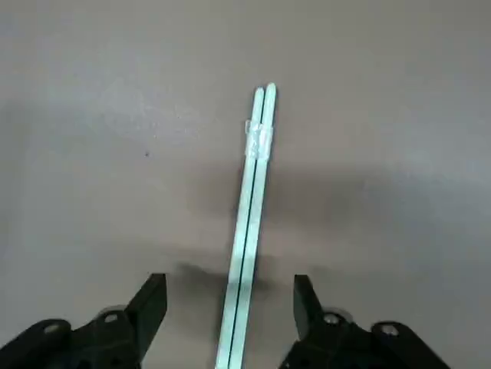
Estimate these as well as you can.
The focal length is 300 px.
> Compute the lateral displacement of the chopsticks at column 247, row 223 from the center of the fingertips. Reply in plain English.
Around 8 millimeters right.
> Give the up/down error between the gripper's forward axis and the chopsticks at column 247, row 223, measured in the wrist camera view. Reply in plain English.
Approximately 28 millimeters up.
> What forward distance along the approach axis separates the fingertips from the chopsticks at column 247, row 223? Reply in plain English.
About 21 millimeters.
